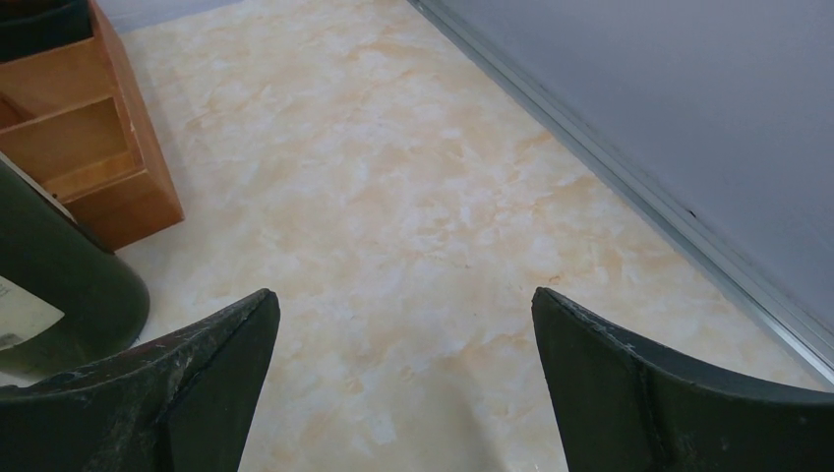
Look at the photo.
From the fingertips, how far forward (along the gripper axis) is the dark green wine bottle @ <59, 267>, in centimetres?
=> 3.1
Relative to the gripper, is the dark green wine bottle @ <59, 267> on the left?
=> yes
